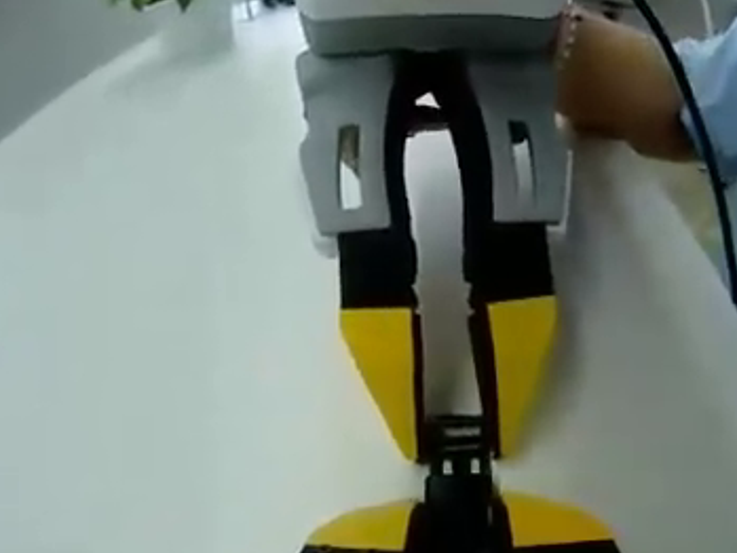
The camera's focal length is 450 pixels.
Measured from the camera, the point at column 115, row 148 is 403 mm away.
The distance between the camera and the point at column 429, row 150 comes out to 275 mm.
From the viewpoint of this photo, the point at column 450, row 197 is 234 mm away.
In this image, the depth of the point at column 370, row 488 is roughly 129 mm.
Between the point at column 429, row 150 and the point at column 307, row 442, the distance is 197 mm.
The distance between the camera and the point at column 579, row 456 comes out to 122 mm.
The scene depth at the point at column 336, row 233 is 134 mm.
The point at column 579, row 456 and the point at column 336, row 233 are 104 mm apart.
